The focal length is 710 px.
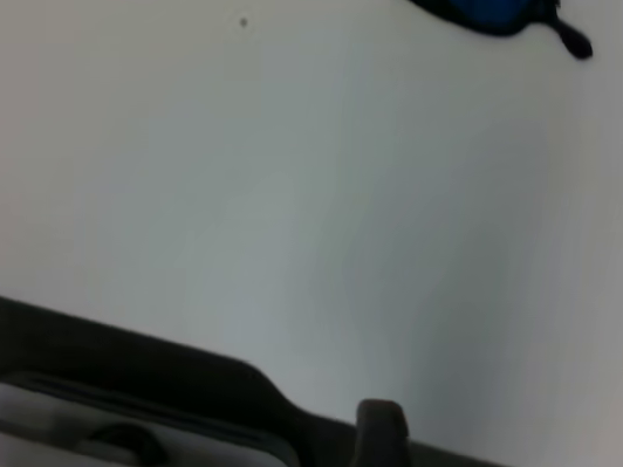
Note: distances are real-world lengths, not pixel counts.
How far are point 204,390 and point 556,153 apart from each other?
1.015ft

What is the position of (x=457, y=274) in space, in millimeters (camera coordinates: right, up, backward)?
(105, -30, -519)

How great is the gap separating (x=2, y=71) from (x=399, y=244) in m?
0.319

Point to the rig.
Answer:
(100, 460)

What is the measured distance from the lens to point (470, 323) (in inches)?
20.43

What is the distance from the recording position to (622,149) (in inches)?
20.31

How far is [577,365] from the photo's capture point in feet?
1.696

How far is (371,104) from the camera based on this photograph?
521mm

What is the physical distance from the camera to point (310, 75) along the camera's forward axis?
1.716 ft

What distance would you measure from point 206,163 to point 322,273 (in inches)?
4.65

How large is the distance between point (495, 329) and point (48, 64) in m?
0.381

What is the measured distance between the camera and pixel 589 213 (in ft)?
1.694

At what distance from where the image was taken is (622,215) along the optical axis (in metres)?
0.516

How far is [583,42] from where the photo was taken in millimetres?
515

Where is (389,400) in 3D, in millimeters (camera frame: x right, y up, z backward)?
(57, -123, -521)
